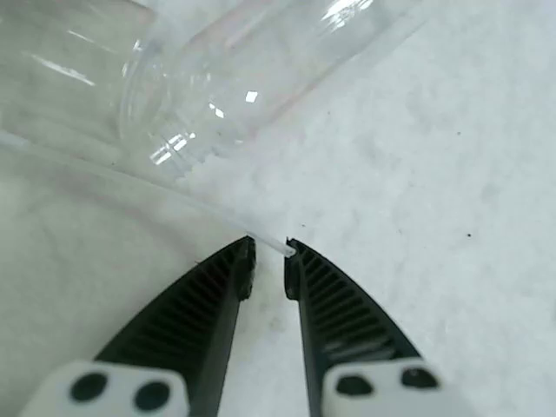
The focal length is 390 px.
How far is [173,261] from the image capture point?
0.481 ft

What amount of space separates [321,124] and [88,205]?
0.095 metres

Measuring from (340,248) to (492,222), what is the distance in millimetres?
65

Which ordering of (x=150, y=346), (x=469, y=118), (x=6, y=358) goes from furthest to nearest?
(x=469, y=118), (x=6, y=358), (x=150, y=346)

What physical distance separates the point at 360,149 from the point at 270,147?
3.7 centimetres

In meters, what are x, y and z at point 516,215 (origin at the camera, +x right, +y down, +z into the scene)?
(0.096, 0.003, 0.165)

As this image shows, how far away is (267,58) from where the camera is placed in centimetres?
16.1

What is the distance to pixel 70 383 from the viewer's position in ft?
0.233

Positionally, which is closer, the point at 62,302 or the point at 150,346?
the point at 150,346

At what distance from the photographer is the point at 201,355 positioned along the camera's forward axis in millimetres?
84

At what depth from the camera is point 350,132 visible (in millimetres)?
161

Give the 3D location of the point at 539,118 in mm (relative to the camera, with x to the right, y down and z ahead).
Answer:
(111, -40, 173)

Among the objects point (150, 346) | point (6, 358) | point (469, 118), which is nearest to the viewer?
point (150, 346)

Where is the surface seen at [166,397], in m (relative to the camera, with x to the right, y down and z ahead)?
(-0.021, 0.034, 0.070)

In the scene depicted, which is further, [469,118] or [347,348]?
[469,118]

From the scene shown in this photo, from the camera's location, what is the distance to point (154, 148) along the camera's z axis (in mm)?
150

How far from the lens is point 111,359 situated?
0.080m

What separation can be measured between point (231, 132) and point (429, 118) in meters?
0.084

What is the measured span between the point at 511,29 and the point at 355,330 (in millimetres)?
165

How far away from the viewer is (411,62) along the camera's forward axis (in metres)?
0.169

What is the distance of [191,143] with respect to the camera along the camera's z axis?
152 millimetres

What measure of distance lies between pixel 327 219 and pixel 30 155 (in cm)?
11.4
